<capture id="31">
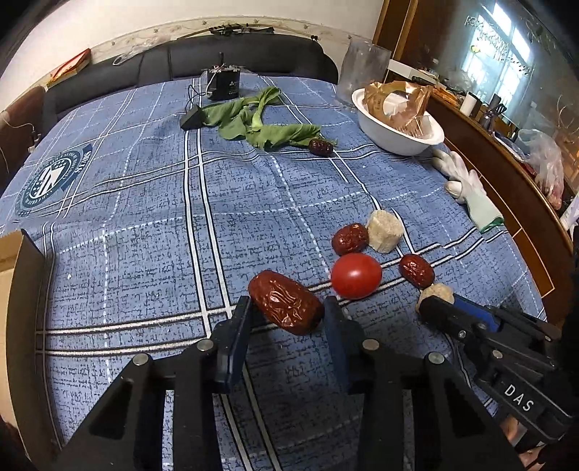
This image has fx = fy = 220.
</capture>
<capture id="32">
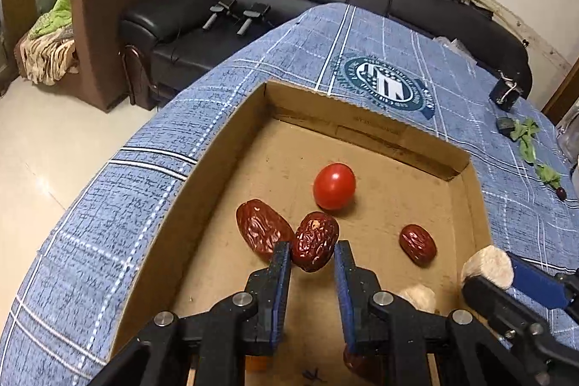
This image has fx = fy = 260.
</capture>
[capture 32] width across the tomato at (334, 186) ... 3.1 cm
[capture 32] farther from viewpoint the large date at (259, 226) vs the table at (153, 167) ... the table
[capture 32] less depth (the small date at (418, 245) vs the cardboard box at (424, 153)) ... the small date
